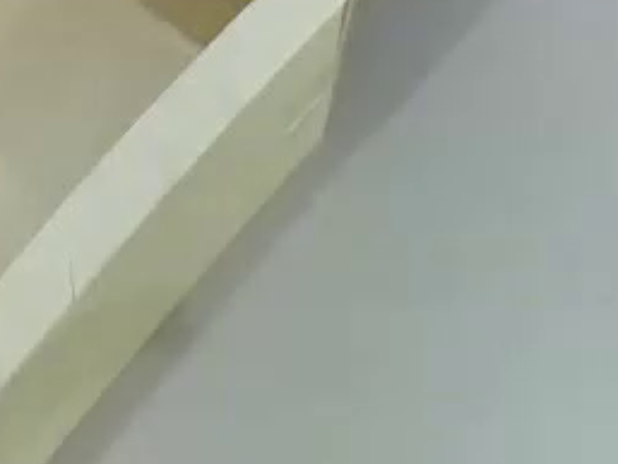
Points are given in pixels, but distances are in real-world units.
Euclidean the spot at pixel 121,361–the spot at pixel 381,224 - 9.2 cm
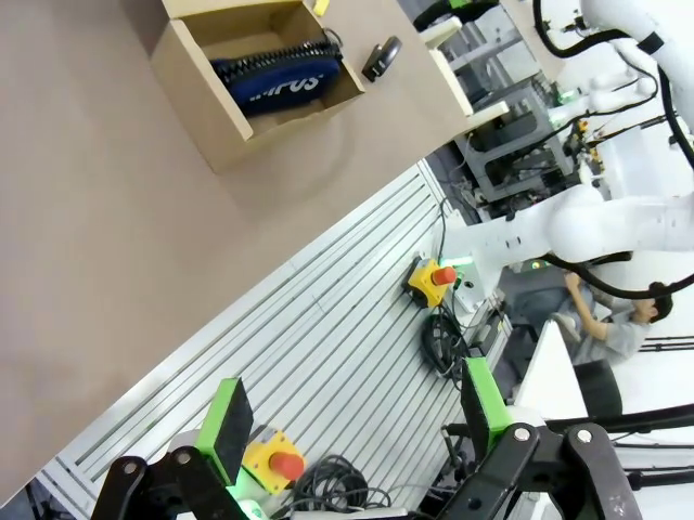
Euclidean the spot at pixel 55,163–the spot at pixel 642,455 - 261.1 cm
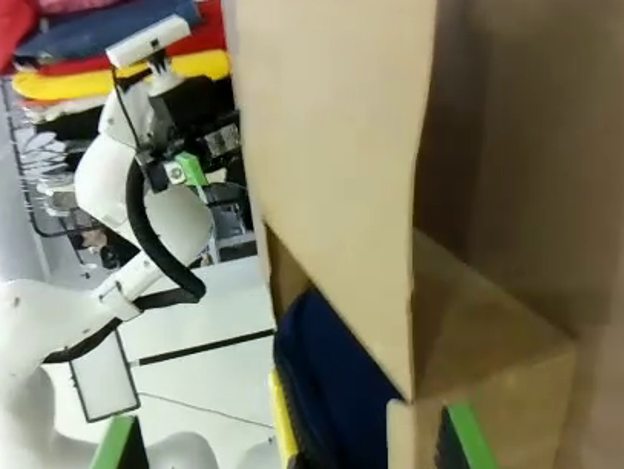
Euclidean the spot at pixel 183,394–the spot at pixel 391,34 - 110.4 cm
